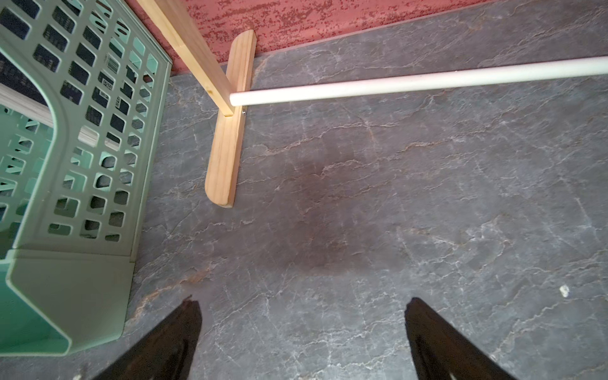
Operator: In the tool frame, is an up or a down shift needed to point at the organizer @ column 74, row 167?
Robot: Up.
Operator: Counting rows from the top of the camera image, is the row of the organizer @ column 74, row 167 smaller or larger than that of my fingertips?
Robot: Smaller.
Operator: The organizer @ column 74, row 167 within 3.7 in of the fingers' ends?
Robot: No.
